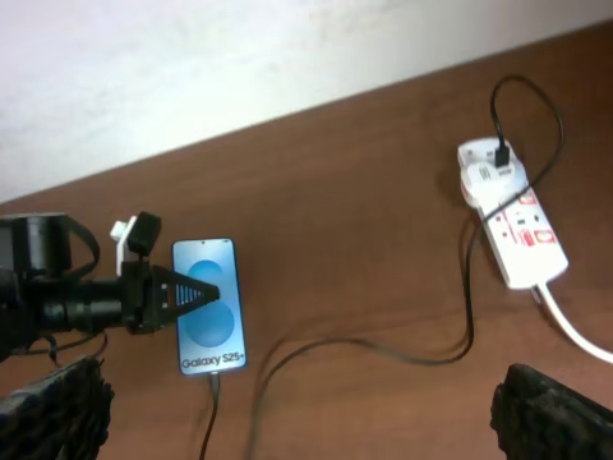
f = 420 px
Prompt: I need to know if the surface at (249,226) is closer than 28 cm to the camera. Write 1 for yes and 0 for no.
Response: 0

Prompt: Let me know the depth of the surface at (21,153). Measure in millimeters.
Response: Around 723 mm.

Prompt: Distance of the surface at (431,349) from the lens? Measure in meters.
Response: 0.456 m, roughly.

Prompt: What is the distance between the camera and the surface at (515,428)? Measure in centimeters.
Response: About 8.9 cm from the camera.

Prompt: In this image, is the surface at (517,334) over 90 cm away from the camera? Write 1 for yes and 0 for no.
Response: 0

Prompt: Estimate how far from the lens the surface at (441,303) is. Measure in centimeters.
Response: It's about 47.9 cm away.

